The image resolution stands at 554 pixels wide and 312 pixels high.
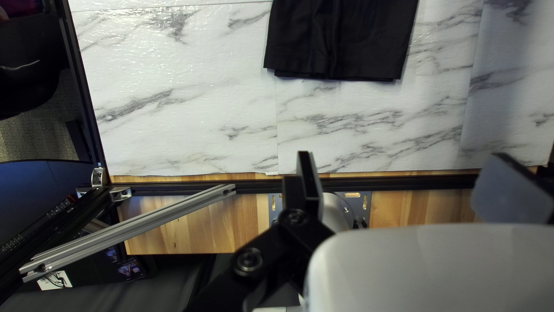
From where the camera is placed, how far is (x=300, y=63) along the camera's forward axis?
0.464 meters

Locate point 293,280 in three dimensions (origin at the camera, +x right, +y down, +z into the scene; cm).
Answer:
(0.9, 4.3, 10.8)

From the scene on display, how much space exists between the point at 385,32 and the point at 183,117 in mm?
341

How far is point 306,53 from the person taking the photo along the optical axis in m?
0.460

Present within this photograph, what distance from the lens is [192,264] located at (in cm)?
106.1

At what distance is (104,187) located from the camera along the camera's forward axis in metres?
0.543

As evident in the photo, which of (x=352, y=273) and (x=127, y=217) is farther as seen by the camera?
(x=127, y=217)

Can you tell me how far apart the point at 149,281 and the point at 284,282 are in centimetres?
106.6

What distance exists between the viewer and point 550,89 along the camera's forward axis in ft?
1.568

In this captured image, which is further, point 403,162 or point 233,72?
point 403,162

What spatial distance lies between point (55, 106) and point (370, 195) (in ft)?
4.937

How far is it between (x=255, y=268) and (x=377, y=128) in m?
0.462

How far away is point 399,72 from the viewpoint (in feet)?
1.509

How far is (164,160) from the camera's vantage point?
0.537m

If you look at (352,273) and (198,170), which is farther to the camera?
(198,170)

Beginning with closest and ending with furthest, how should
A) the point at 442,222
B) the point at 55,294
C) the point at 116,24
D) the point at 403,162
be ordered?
1. the point at 116,24
2. the point at 403,162
3. the point at 442,222
4. the point at 55,294

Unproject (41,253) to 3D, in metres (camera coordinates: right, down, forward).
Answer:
(-0.275, 0.116, 0.369)

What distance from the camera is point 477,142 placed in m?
0.510

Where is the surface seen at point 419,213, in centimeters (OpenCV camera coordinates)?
(28.2, 10.4, 56.5)

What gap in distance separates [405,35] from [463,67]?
0.113 metres

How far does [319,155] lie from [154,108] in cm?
29.0

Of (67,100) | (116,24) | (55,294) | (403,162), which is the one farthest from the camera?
(67,100)

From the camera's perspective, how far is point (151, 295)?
97.6 centimetres
